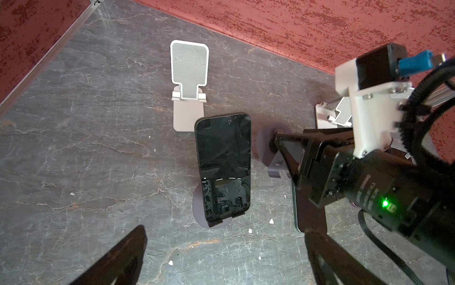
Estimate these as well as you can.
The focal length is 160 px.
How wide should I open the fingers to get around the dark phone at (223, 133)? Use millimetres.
Approximately 70 mm.

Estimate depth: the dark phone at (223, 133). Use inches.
Looks like 7.6 in.

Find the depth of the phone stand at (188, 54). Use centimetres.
Close to 28.2 cm.

